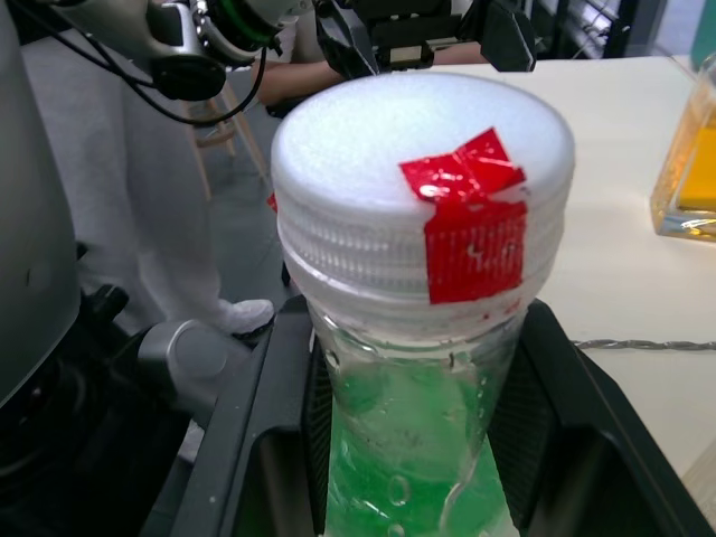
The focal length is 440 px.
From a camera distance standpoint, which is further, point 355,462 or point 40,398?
point 40,398

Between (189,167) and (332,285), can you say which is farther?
(189,167)

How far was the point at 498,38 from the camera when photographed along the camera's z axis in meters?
0.227

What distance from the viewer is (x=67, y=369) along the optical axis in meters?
0.341

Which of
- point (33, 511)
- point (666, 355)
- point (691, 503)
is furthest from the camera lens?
point (33, 511)

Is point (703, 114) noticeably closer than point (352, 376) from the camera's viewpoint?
No

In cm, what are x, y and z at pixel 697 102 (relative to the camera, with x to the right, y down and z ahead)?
(22.7, -10.7, 28.9)

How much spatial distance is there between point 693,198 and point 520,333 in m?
0.324

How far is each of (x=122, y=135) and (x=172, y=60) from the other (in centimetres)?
45.5

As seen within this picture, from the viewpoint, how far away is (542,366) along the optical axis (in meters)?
0.064

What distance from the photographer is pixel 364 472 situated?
81mm

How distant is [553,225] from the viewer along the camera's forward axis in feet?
0.187

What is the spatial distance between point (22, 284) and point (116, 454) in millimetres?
172

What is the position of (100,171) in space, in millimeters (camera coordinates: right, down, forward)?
(-400, -144, 680)

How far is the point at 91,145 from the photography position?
65.7 centimetres

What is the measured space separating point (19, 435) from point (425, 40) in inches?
14.34

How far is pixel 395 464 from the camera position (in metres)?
0.077

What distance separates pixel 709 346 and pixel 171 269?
3.123 feet

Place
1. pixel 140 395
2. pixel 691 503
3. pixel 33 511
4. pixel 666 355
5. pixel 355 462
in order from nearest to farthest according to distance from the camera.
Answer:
1. pixel 691 503
2. pixel 355 462
3. pixel 666 355
4. pixel 33 511
5. pixel 140 395

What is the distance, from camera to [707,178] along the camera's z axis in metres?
0.295

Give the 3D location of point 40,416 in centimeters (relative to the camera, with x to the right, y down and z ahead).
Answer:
(-22.4, 10.8, 30.7)

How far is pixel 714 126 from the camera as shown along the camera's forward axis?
0.911 feet

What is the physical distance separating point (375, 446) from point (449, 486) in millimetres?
18
